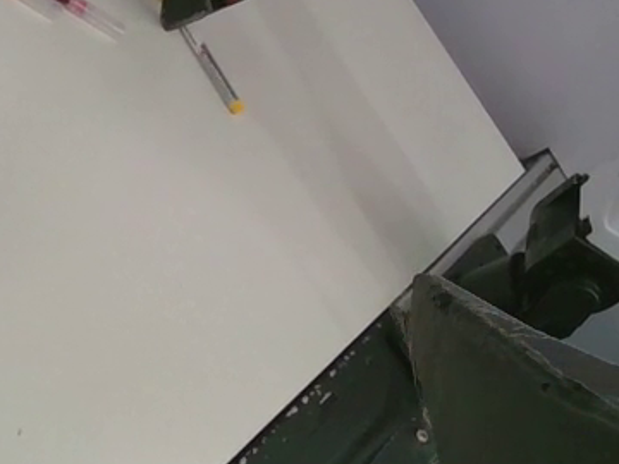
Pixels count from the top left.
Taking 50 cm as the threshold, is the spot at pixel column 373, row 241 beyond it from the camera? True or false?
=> true
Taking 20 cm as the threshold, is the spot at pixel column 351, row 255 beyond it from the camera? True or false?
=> true
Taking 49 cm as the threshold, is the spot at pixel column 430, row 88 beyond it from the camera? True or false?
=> true
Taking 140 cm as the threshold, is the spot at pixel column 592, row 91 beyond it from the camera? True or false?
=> false
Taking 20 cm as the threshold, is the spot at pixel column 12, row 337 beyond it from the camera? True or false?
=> true
